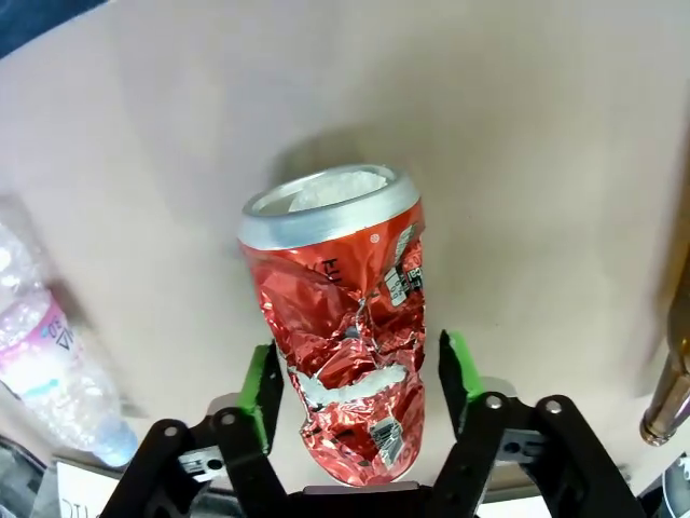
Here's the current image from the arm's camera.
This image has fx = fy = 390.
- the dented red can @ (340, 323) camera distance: 0.11 m
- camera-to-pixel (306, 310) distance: 0.11 m
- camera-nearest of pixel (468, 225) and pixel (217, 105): pixel (217, 105)
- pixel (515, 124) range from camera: 0.11 m
